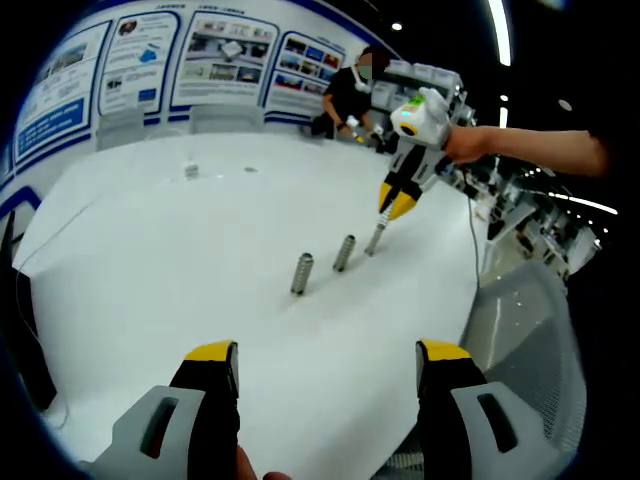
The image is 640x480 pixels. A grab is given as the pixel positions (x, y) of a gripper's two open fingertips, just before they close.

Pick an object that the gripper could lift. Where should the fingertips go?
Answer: [[288, 274], [314, 280]]

